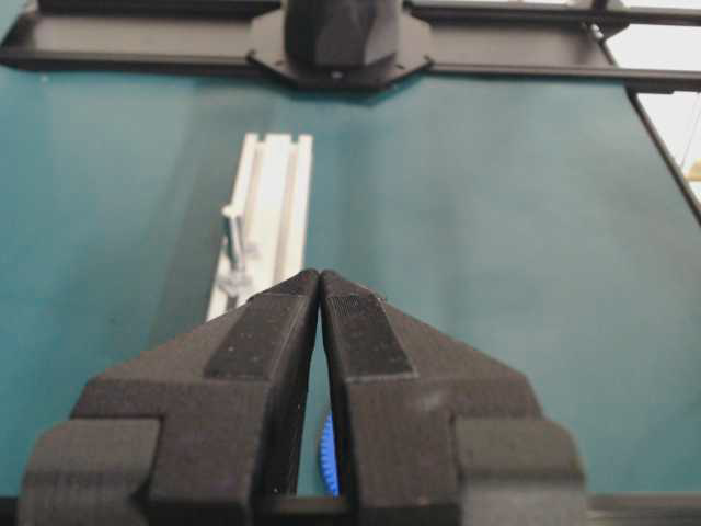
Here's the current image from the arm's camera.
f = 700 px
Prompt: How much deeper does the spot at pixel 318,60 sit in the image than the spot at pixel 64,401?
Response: Depth difference is 34.6 cm.

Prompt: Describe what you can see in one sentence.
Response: My dark gripper fingers are over a teal surface, partly hiding a blue object with a ridged edge, with a silver grooved metal rail carrying a small upright metal post beyond them and a black frame at the back.

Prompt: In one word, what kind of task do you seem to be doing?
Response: Assembly

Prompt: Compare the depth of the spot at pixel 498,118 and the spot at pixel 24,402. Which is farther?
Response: The spot at pixel 498,118 is deeper.

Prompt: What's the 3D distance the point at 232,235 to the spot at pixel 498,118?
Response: Around 39.1 cm, point to point.

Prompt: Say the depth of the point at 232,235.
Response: Depth: 47.8 cm.

